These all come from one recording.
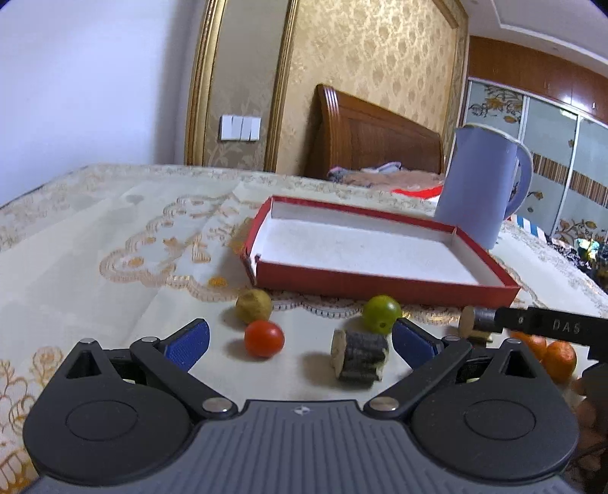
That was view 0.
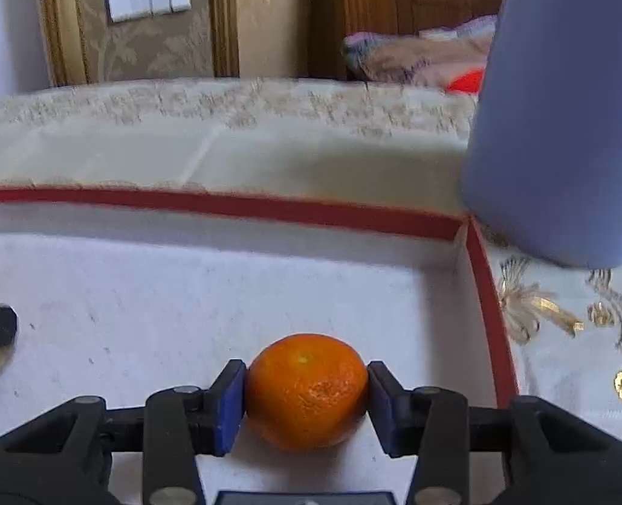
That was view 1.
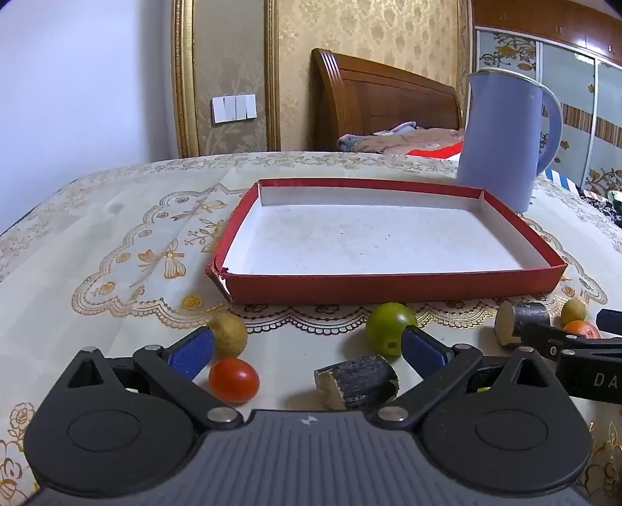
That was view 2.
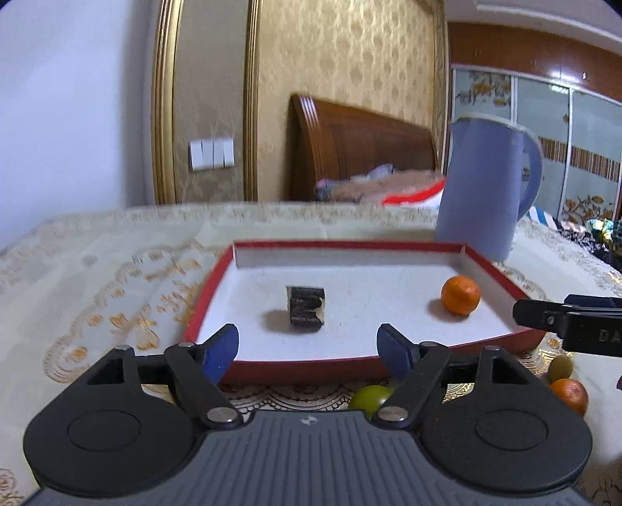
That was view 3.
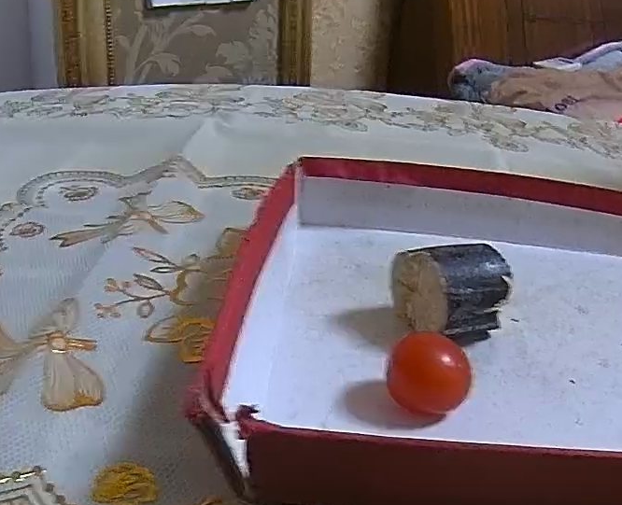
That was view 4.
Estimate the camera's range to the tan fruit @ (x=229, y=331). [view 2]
168mm
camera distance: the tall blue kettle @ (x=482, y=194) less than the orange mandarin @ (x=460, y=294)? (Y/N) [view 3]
N
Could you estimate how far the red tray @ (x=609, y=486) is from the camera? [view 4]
164mm
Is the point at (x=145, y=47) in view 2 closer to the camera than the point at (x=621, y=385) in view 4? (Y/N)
N
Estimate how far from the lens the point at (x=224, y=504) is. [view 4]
184mm
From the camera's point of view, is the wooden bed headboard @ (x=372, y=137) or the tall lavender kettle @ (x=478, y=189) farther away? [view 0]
the wooden bed headboard
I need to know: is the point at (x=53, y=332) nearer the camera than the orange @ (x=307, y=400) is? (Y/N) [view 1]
N
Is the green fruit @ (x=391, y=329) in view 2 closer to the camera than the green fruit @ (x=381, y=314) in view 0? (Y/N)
Y
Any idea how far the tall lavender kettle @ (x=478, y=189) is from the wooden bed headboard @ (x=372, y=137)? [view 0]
1210mm
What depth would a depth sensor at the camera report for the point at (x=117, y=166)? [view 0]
647mm
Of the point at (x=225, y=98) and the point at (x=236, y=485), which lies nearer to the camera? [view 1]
the point at (x=236, y=485)
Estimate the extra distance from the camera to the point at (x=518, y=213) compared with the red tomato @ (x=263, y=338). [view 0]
2658mm
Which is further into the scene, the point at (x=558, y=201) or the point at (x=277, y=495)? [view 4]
the point at (x=558, y=201)
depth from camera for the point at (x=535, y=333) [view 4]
270mm
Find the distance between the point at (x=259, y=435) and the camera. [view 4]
162mm
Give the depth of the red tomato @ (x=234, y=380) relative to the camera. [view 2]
140mm
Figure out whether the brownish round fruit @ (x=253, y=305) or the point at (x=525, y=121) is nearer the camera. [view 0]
the brownish round fruit @ (x=253, y=305)
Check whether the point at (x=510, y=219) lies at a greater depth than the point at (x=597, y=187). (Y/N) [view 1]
Y
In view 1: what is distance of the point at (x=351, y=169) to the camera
335mm
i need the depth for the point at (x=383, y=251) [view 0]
379mm
